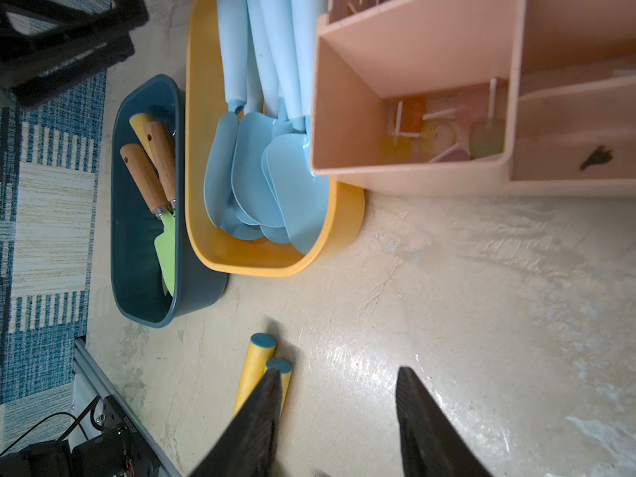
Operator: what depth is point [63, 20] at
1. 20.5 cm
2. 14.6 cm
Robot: 2
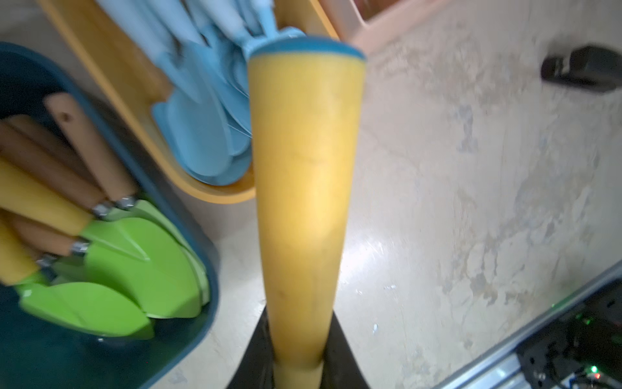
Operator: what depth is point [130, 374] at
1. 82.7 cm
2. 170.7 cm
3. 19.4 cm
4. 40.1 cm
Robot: 3
